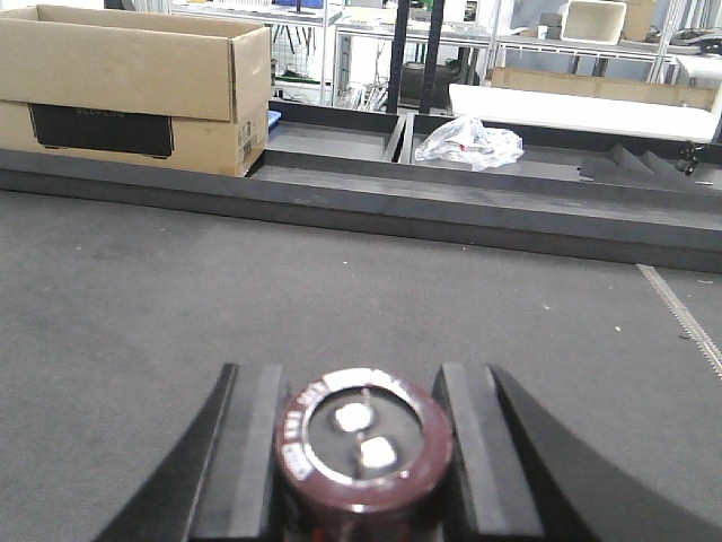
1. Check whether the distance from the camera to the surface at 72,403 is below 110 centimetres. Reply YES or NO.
YES
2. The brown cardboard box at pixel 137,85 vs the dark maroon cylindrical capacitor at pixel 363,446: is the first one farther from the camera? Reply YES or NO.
YES
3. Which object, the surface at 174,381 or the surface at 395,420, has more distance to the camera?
surface at 174,381
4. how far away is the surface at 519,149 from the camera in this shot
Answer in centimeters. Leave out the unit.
159.6
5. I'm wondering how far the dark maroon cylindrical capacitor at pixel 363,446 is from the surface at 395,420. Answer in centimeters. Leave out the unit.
0.7
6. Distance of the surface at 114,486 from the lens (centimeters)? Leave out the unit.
48.6
